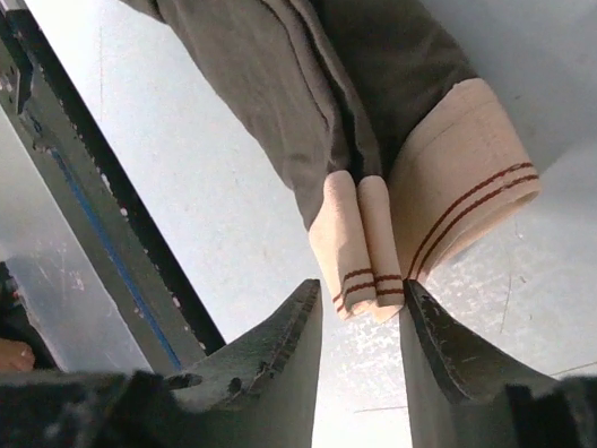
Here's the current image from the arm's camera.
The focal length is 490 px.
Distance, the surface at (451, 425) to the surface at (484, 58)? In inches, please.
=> 4.4
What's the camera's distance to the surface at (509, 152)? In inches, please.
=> 4.7
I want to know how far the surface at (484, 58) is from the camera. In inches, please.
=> 5.3
